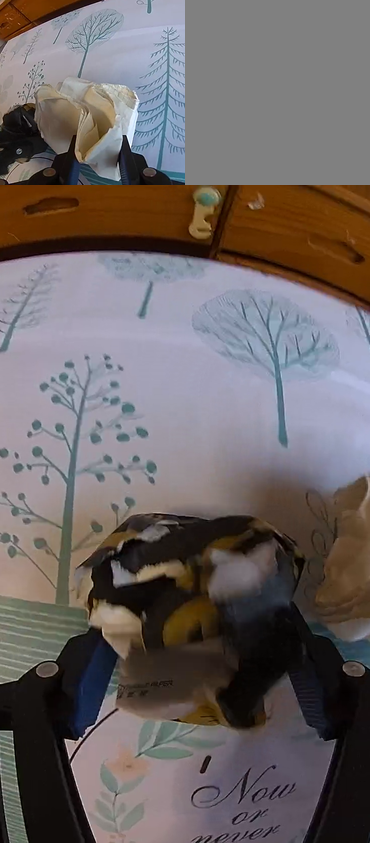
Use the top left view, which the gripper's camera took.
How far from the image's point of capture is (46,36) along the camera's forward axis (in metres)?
0.32

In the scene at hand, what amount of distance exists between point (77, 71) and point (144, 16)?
114 millimetres

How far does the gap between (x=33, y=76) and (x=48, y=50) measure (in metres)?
0.05

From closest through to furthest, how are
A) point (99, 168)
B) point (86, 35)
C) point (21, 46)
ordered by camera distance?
point (99, 168)
point (86, 35)
point (21, 46)

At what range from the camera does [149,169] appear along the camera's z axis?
0.252 feet

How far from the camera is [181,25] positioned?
16.2cm

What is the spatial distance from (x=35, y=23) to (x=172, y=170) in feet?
2.62

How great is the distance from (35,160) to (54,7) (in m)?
0.60

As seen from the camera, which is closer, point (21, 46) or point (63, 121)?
point (63, 121)

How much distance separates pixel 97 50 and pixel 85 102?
0.12m

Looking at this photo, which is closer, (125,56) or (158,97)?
(158,97)

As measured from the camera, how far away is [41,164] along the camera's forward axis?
0.604 feet

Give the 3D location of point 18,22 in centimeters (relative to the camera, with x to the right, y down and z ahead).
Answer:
(-37.0, -35.0, 73.9)

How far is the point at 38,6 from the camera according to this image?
61.9cm

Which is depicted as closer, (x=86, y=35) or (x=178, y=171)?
(x=178, y=171)

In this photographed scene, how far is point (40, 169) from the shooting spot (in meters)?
0.18

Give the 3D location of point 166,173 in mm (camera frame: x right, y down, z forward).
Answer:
(57, 63, 113)

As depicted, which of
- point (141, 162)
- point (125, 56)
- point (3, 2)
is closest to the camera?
point (141, 162)

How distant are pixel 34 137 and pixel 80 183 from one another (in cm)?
6.3

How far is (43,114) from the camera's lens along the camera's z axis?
0.13 metres

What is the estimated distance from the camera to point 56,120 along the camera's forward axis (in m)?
0.12

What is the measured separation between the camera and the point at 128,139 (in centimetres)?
11.2

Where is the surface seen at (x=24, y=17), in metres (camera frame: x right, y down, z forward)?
(-0.322, -0.353, 0.700)
